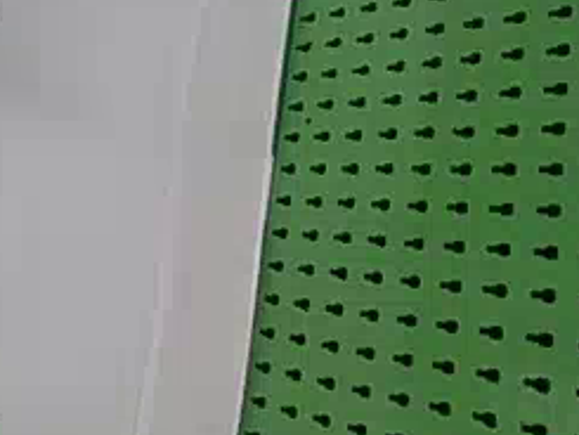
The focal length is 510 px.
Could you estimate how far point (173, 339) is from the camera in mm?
579

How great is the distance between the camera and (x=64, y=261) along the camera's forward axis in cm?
44.9

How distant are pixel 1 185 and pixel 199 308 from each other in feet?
0.962

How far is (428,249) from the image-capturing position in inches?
24.70

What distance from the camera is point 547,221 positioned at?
57.8 cm

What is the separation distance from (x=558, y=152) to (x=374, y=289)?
0.840 ft

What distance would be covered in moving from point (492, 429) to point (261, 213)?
1.252ft

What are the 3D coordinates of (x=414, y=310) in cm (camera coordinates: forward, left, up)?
(62.4, -14.8, -11.1)

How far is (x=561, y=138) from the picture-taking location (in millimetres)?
588

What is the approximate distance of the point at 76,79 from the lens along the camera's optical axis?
1.480ft

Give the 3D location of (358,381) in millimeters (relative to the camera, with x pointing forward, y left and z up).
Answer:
(639, -83, -203)

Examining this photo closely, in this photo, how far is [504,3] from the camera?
25.72 inches

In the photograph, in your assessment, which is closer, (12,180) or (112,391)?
(12,180)

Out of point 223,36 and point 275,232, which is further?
point 275,232

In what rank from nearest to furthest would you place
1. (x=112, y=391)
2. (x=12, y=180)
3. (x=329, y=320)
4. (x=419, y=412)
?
1. (x=12, y=180)
2. (x=112, y=391)
3. (x=419, y=412)
4. (x=329, y=320)

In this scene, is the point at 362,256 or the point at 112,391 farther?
the point at 362,256

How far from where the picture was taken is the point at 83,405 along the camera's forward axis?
1.555 feet

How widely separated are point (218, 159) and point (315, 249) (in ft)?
0.580

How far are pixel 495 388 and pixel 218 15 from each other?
1.774 feet

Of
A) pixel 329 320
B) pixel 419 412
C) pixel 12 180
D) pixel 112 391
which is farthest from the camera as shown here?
pixel 329 320

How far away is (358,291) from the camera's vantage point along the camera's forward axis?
0.657 metres

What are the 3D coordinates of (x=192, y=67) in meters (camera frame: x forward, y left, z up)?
(0.593, 0.115, 0.177)

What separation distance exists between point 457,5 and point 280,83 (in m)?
0.255
